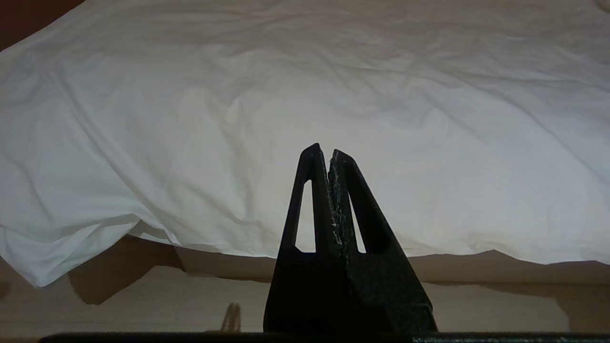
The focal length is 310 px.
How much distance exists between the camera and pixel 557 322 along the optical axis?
0.762 metres

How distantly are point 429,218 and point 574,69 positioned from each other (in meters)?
0.357

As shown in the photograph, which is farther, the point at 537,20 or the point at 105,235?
the point at 537,20

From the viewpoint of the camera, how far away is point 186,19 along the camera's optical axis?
57.5 centimetres

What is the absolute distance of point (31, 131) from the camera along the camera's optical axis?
1.416 feet

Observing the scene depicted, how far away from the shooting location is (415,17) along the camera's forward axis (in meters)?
0.673

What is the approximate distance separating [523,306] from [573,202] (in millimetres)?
505

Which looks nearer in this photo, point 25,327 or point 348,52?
point 348,52

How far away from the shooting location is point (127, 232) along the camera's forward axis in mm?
531

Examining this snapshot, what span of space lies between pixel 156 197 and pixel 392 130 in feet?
1.156

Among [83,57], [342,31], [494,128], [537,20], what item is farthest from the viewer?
[537,20]

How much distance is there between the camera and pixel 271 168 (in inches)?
16.90

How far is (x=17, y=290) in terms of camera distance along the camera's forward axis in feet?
2.604

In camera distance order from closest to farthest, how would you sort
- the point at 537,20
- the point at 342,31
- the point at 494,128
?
the point at 494,128
the point at 342,31
the point at 537,20

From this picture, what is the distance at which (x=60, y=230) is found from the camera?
16.95 inches

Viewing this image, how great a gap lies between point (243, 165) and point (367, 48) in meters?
0.294

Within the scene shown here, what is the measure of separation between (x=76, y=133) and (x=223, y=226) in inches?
9.49

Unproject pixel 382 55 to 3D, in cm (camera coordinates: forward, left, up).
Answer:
(50.7, -12.5, 19.6)

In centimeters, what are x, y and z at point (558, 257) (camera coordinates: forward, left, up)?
(48.9, -40.5, -13.4)

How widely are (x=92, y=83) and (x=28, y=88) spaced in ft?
0.349

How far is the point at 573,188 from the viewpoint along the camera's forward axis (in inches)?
16.68

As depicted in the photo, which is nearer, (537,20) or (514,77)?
(514,77)

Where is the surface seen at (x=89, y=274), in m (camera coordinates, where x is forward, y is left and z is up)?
(0.827, 0.589, -0.272)
